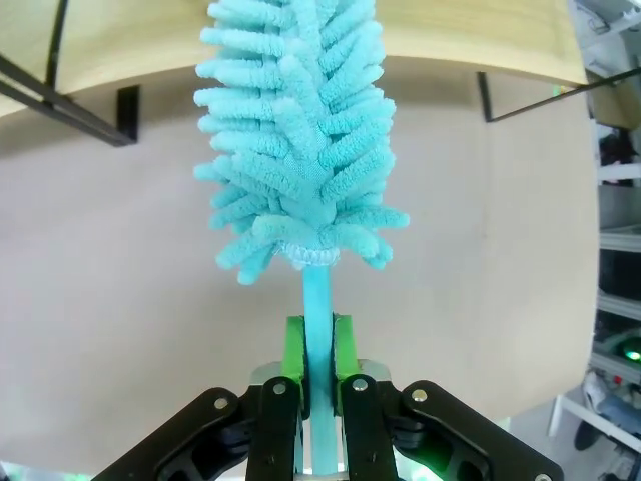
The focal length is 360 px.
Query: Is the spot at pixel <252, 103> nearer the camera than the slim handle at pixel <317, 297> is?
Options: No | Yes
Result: Yes
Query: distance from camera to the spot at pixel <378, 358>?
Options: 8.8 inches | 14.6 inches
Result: 14.6 inches
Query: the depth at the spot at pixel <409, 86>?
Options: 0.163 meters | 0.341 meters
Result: 0.341 meters
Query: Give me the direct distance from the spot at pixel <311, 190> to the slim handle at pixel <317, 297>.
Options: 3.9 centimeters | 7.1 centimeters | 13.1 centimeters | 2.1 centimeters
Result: 3.9 centimeters
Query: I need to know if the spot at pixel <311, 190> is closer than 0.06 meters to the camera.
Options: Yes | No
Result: No
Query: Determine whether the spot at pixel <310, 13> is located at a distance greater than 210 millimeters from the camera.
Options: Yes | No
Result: No
